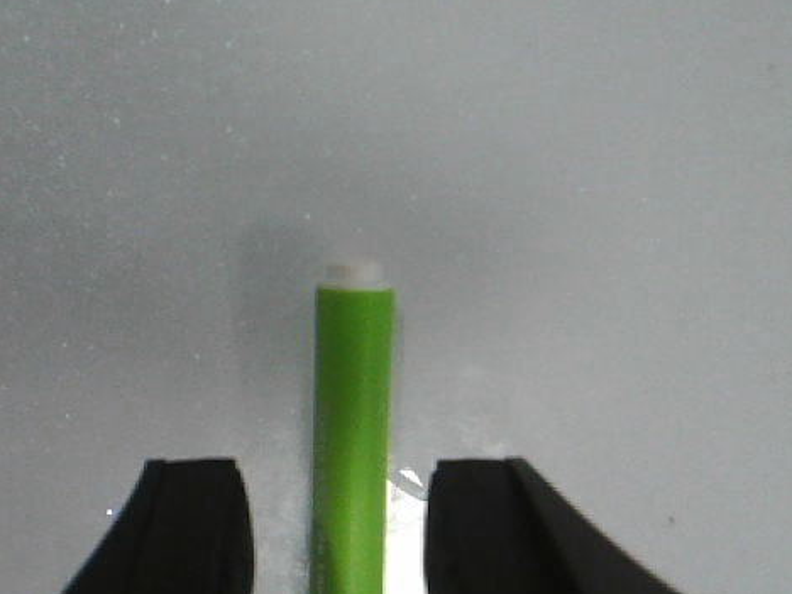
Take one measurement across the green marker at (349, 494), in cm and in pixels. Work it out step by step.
True size ≈ 1.4 cm
Edge pixels: (313, 493), (384, 495)
Size in pixels = √((384 − 313)² + (495 − 493)²) = 71 px
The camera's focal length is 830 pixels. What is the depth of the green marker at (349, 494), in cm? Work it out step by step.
Distance = focal length × true size / size in pixels = 830 × 1.4 / 71 = 16.4 cm
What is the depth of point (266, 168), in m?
0.168
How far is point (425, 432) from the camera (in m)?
0.175
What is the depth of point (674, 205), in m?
0.175
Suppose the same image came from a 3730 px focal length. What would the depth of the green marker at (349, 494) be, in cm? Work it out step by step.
Distance = focal length × true size / size in pixels = 3730 × 1.4 / 71 = 73.5 cm
